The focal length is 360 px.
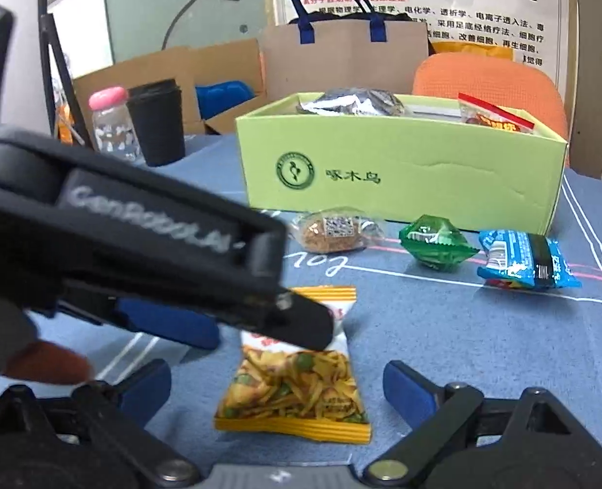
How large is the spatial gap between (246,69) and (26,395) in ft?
3.268

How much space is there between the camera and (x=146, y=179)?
0.069 m

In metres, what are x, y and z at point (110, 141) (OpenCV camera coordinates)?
(-0.326, -0.186, 0.550)

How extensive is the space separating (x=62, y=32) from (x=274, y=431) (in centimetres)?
224.6

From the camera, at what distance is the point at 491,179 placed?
0.263 metres

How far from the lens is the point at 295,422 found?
14.5cm

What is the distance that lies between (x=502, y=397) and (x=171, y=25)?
63.36 inches

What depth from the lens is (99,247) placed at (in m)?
0.065

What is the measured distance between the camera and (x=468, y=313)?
0.210 meters

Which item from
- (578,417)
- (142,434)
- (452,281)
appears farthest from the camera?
(452,281)

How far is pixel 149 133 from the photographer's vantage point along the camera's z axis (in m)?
0.498

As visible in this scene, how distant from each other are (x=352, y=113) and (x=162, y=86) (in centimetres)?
33.2

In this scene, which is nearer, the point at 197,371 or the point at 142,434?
the point at 142,434

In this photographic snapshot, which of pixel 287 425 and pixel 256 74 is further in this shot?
pixel 256 74

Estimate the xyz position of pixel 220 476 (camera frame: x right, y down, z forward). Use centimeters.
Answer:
(-1.3, 3.8, 5.0)

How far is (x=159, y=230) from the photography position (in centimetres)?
7.0

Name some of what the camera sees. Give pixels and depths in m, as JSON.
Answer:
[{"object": "black cup", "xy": [155, 127], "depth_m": 0.496}]

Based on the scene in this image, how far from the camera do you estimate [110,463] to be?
48mm
